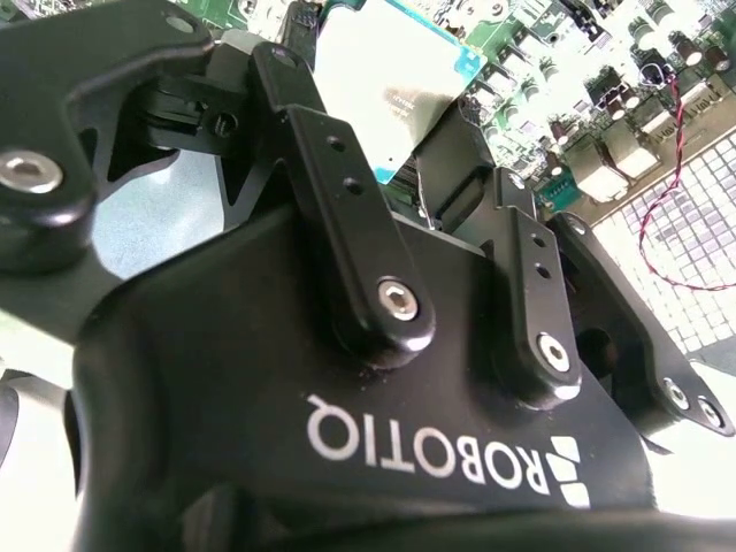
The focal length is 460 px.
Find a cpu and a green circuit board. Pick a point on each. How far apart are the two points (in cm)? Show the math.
Cpu: pixel (385, 81), depth ≈ 15.1 cm
Green circuit board: pixel (523, 59), depth ≈ 21.5 cm
Difference across the image ≈ 7.8 cm
Depth difference = 21.5 − 15.1 = 6.4 cm
Straight-line distance = √(difference across the image² + depth difference²) = √(7.8² + 6.4²) = 10.1 cm
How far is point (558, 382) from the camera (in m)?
0.078
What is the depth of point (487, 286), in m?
0.100
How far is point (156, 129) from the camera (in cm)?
10.6
